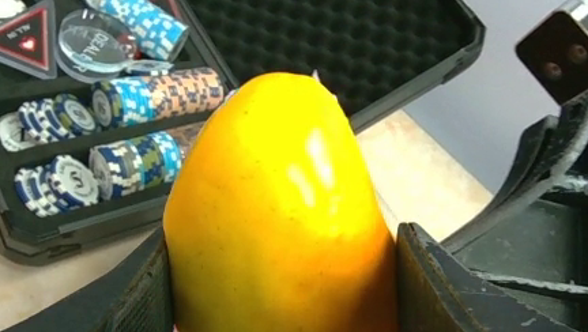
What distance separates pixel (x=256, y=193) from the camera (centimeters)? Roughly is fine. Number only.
12
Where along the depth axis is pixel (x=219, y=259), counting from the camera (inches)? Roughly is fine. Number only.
5
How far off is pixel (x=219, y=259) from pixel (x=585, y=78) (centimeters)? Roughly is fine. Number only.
20
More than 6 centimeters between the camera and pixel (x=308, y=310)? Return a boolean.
True
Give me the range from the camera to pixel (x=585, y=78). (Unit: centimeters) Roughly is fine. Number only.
25
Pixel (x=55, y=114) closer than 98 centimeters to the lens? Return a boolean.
True
